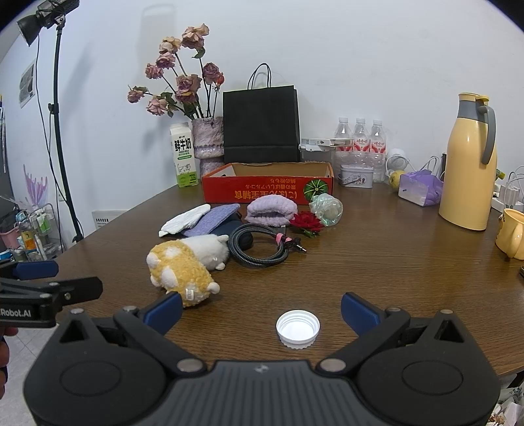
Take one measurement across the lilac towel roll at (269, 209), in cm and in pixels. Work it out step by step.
Real size ~ 8.9 cm
Opposite edges: (248, 205), (294, 214)
Apparent size = sqrt((294 - 248)**2 + (214 - 205)**2) = 47 px
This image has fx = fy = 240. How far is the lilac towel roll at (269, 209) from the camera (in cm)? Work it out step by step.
Distance = focal length * real size / apparent size = 240 * 8.9 / 47 = 45.4 cm
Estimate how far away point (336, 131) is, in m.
0.794
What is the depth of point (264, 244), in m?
0.407
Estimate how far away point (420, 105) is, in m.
0.658
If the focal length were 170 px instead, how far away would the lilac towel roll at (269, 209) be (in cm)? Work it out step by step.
Distance = focal length * real size / apparent size = 170 * 8.9 / 47 = 32.2 cm
